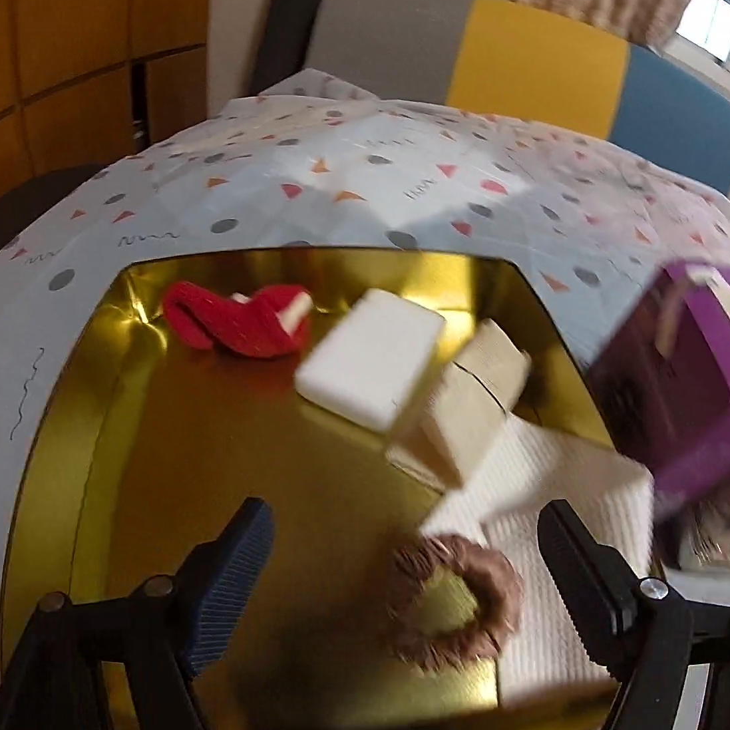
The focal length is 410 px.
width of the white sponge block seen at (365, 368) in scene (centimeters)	5.8
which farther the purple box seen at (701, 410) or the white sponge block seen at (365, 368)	white sponge block
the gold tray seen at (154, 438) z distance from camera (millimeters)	199
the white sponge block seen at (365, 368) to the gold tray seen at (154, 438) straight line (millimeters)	128
